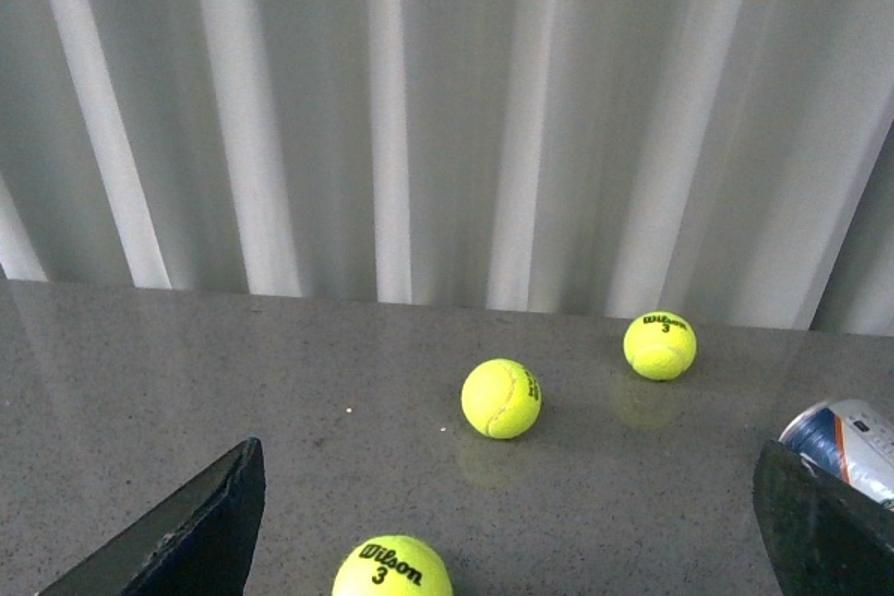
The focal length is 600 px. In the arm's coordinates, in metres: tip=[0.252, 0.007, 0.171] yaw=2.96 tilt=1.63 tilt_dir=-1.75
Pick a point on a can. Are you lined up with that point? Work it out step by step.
Can: pixel (845, 436)
Going straight down, the gripper lands: below the image
Offset right in the image ~ 0.254 m
Offset up in the image ~ 0.239 m
Image right, in the arm's axes = (cos(yaw), sin(yaw)) = (cos(2.96), sin(2.96)) = (-0.984, 0.181)
Image up, in the arm's axes = (-sin(yaw), cos(yaw)) = (-0.181, -0.984)
Move = offset right * image right + offset up * image up = 0.254 * (-0.984, 0.181) + 0.239 * (-0.181, -0.984) = (-0.293, -0.189) m
New position = tip + move = (0.252, 0.007) + (-0.293, -0.189) = (-0.041, -0.182) m
Distance to move = sqrt((-0.293)**2 + (-0.189)**2) = 0.349 m
Lined up (within 0.02 m)? 0.349 >= 0.02, so no
